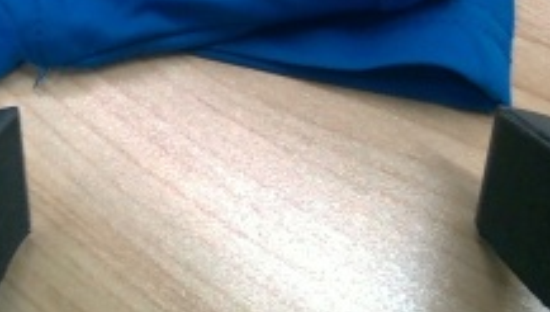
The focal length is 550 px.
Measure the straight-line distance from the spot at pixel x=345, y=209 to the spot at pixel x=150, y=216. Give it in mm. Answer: ~37 mm
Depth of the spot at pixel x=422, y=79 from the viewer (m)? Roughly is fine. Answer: ~0.12 m
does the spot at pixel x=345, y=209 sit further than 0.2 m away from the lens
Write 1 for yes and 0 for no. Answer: 0
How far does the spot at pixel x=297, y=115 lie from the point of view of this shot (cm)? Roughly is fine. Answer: ~11 cm
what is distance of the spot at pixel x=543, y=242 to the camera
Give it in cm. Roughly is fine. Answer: ~8 cm
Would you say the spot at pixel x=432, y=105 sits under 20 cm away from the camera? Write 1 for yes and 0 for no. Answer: 1
